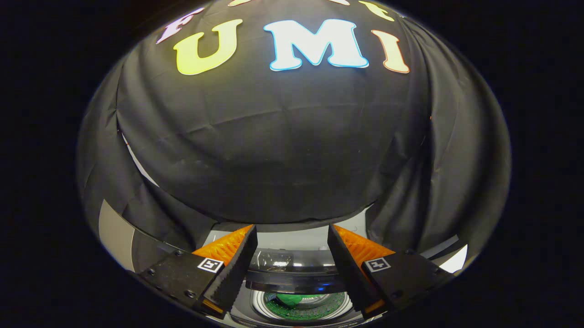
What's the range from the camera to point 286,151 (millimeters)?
about 632 mm
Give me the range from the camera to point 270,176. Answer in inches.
about 27.9 in
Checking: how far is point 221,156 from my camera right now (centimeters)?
about 61.7 cm
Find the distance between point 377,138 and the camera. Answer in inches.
about 25.0 in
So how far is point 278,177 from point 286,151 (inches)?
about 6.5 in
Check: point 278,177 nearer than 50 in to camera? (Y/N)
Y
